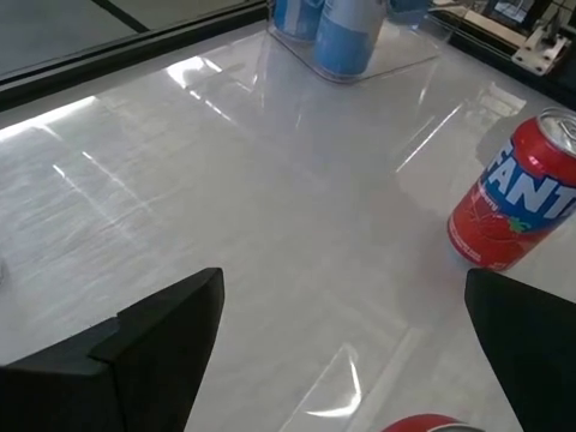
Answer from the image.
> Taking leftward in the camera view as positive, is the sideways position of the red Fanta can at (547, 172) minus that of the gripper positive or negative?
negative
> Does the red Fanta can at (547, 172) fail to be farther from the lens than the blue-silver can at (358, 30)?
yes
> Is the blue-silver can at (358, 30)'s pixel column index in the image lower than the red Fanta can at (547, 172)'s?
yes
